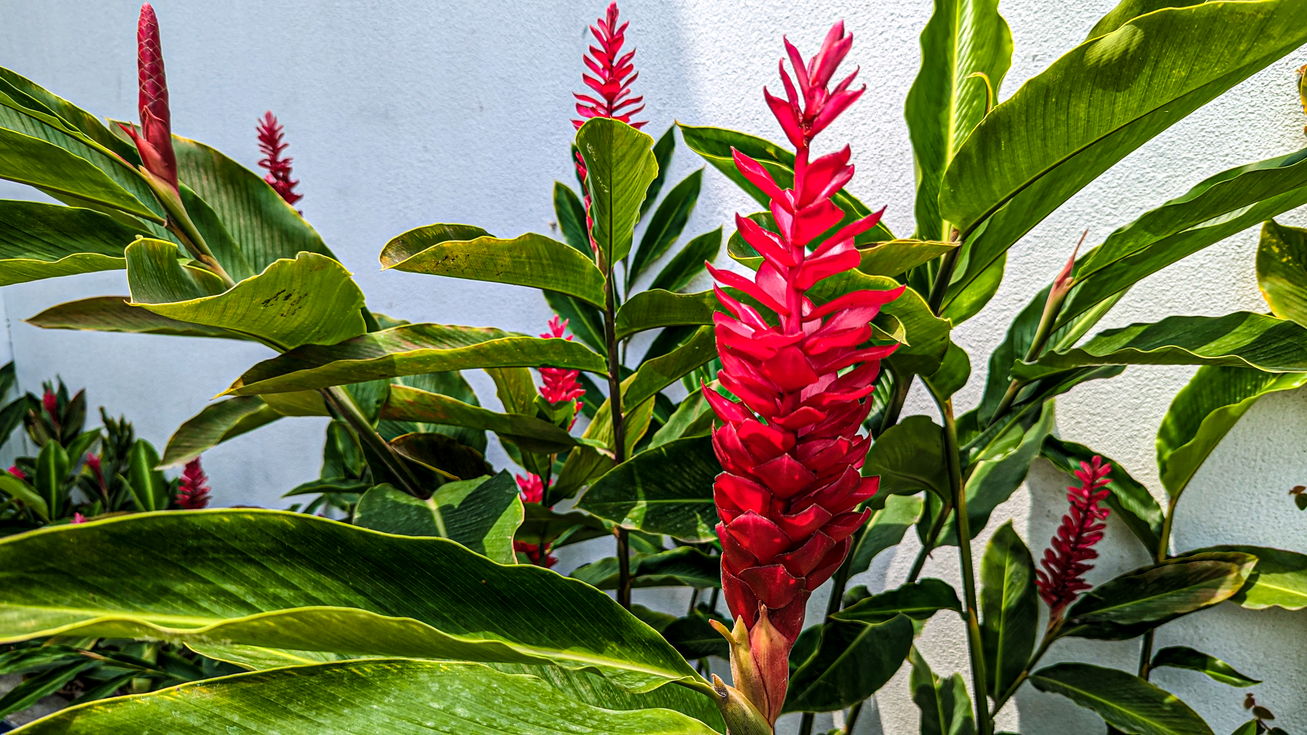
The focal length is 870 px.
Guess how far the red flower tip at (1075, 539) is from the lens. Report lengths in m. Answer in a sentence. From the lens, the red flower tip at (1075, 539) is about 0.735 meters away.
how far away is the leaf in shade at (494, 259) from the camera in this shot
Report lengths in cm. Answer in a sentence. From the viewpoint of this photo, the leaf in shade at (494, 259) is 54.9 centimeters away.
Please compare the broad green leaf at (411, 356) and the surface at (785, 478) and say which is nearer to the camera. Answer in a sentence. Comparing the broad green leaf at (411, 356) and the surface at (785, 478), the smaller distance from the camera belongs to the surface at (785, 478).
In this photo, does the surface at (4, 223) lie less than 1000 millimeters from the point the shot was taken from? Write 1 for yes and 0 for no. 1
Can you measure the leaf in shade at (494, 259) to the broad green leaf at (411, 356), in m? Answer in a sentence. The estimated distance from the broad green leaf at (411, 356) to the leaf in shade at (494, 259) is 0.080 meters.
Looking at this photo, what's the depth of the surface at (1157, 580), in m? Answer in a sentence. In this image, the depth of the surface at (1157, 580) is roughly 0.700 meters.
